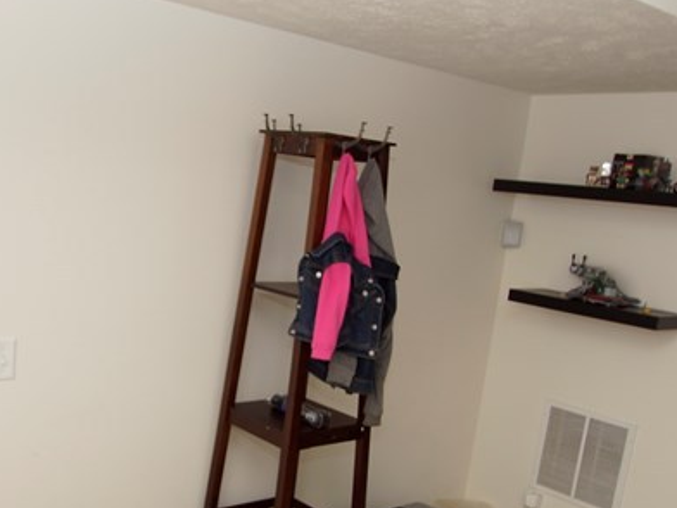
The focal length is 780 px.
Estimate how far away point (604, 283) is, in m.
3.00
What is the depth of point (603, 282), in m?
3.00
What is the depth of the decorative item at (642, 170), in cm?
293.7
